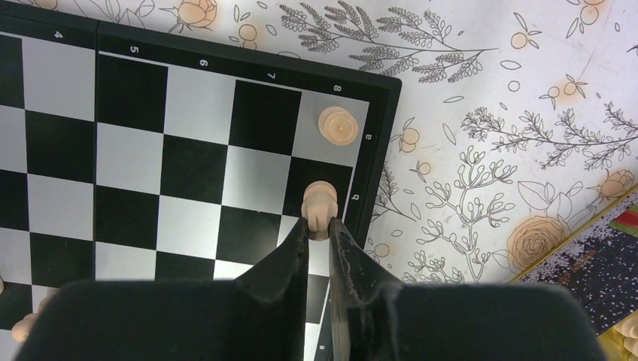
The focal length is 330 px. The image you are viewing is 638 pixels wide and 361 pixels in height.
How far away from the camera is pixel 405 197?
18.8cm

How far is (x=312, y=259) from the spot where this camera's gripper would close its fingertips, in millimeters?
37

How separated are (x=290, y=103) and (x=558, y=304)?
0.14 meters

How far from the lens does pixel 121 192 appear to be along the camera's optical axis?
164 millimetres

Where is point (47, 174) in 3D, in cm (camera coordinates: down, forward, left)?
(-0.5, 16.0, 13.7)

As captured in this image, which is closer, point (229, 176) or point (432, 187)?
point (229, 176)

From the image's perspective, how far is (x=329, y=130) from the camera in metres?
0.13

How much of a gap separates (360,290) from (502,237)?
16.4 centimetres

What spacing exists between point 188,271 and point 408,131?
14.2cm

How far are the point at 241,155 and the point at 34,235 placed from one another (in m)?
0.12

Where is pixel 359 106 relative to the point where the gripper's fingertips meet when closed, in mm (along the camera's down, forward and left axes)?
(-56, 8, -19)

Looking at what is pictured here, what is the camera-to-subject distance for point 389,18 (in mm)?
163

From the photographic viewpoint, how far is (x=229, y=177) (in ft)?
0.54

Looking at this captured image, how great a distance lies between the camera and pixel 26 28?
0.14 metres

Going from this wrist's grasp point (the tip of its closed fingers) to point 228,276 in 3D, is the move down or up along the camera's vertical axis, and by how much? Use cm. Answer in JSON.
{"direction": "down", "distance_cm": 3.2}

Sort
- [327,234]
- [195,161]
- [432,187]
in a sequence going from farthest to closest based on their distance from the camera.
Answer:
[432,187] → [195,161] → [327,234]

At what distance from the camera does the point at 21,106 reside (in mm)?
152

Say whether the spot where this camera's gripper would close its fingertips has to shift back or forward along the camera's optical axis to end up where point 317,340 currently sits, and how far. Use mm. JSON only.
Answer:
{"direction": "forward", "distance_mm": 42}

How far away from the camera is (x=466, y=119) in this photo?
17.7 centimetres

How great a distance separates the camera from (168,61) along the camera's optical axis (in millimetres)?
149

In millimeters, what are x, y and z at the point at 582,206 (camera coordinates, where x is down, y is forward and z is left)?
(13, 193, -156)

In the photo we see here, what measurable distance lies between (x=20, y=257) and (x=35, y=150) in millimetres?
61

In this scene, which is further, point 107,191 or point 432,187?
point 432,187

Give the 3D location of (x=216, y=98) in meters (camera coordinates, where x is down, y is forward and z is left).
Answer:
(-0.041, 0.154, 0.050)

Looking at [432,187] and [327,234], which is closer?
[327,234]

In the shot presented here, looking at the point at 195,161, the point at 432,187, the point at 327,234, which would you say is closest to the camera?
the point at 327,234

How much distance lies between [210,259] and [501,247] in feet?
0.56
